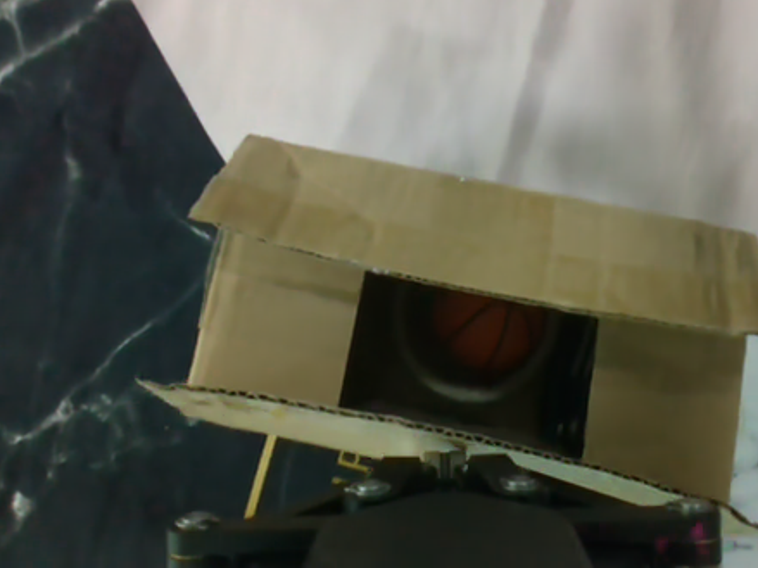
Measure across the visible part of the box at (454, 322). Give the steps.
Physical size ≈ 21.0 cm
Endpoints: (210, 270), (739, 384)
Size in pixels = √((739 − 210)² + (384 − 270)²) = 541 px
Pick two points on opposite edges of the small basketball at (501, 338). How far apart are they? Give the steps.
Physical size ≈ 5.3 cm
Endpoints: (433, 325), (538, 346)
Size in pixels = √((538 − 433)² + (346 − 325)²) = 107 px
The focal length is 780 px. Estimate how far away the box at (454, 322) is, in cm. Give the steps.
Depth = focal length × physical size ÷ size in pixels = 780 × 21.0 ÷ 541 = 30.3 cm
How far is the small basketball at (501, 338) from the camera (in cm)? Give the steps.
Depth = focal length × physical size ÷ size in pixels = 780 × 5.3 ÷ 107 = 38.6 cm
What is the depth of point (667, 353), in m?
0.311
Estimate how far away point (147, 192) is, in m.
0.445
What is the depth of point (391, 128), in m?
0.444
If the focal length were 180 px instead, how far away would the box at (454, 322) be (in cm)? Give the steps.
Depth = focal length × physical size ÷ size in pixels = 180 × 21.0 ÷ 541 = 7.0 cm
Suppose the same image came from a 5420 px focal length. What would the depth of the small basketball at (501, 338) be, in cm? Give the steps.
Depth = focal length × physical size ÷ size in pixels = 5420 × 5.3 ÷ 107 = 268.5 cm
